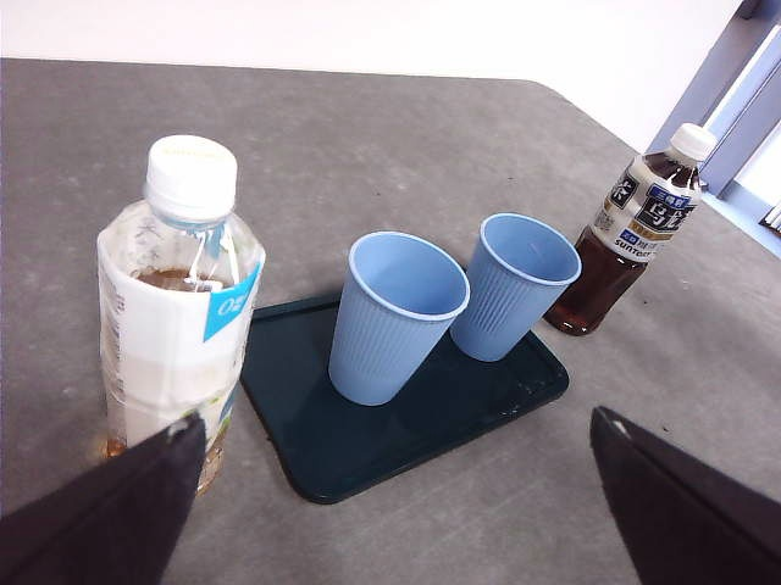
How far must the jaws travel forward to reach the level of the tray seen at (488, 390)? No need to be exact.

Approximately 0.29 meters

Which way, and how far, should the hand shift sideways to be centered on the jasmine bottle seen at (177, 306)? No need to be exact.

0.08 meters left

Along the approach vector, what's the offset from the TCP to the jasmine bottle seen at (177, 306)? No need to be exact.

Approximately 0.09 meters

Relative to the hand, does the oolong bottle seen at (635, 238) fall on the left or right?

Right

Work out how far left or right the tray is from the claw. No need to be exact.

0.07 meters right

Distance of the oolong bottle seen at (635, 238) from the lens? No need to be exact.

Approximately 0.46 meters

